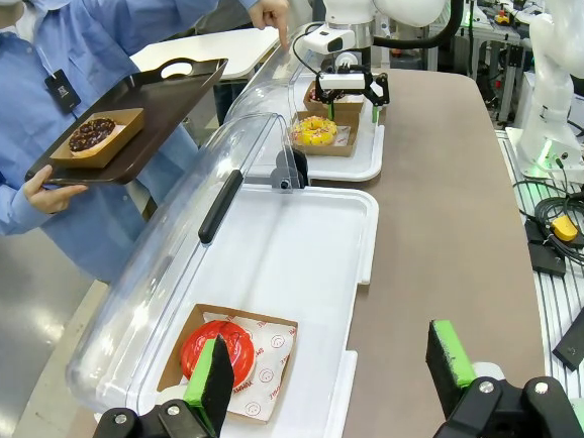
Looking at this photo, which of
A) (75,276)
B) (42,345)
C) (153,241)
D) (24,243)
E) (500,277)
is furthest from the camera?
(24,243)

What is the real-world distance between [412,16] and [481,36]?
1.792 metres

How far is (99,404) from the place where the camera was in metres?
0.267

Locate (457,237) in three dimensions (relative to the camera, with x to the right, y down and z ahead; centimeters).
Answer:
(25.6, 2.8, 53.1)

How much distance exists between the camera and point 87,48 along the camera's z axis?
54.1 centimetres

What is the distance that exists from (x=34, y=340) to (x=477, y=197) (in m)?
1.951

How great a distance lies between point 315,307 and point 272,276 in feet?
0.268

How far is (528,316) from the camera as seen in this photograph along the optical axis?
41.7 cm

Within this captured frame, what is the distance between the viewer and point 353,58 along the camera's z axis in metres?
0.584

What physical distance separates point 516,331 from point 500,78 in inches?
97.87

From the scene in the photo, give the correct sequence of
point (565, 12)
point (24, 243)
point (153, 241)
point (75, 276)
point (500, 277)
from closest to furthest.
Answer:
point (153, 241) < point (500, 277) < point (565, 12) < point (75, 276) < point (24, 243)

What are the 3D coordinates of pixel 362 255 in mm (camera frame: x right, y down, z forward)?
(98, 51, 505)

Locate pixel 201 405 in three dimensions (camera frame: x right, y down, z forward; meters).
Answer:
(-0.029, 0.059, 0.104)

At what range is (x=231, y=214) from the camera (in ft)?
2.008

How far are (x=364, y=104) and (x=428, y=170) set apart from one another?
26.4 cm

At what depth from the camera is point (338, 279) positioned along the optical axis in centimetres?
50.1

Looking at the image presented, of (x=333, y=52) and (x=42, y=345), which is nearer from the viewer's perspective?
(x=333, y=52)

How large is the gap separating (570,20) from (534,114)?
0.290 meters

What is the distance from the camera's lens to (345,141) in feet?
2.393

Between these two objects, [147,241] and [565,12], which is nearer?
[147,241]

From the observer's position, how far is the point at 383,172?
2.155ft

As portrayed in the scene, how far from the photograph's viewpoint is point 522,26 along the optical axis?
5.566ft

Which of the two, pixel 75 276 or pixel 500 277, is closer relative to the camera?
pixel 500 277
